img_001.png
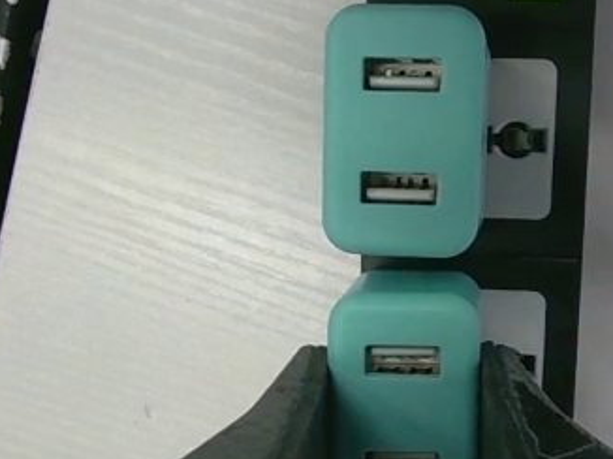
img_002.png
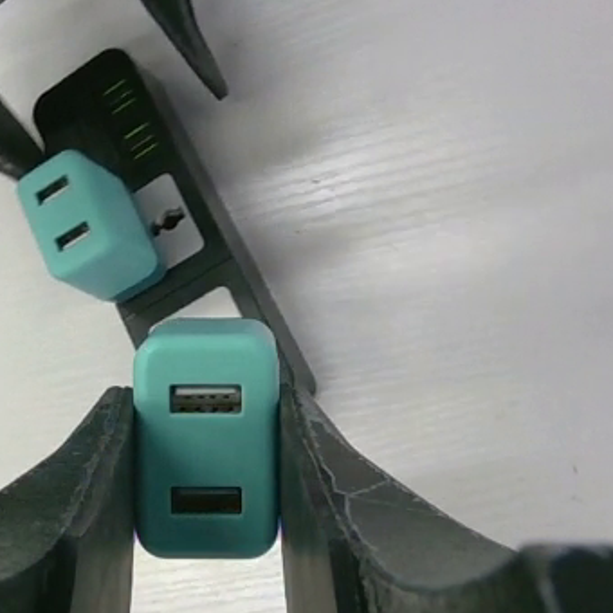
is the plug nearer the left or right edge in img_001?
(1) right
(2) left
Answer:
1
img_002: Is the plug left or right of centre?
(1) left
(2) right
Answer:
1
